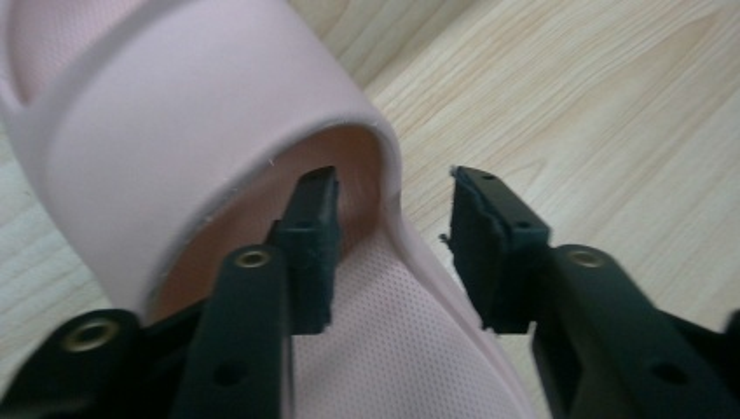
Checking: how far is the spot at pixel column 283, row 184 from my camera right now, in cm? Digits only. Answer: 15.5
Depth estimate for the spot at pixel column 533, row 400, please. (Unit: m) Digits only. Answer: 0.160
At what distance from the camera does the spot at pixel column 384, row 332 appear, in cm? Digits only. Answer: 14.7
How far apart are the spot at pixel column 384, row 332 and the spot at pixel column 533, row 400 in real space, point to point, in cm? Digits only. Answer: 7.3
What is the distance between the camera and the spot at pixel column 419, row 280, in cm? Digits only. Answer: 15.5
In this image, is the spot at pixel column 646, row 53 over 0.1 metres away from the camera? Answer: yes
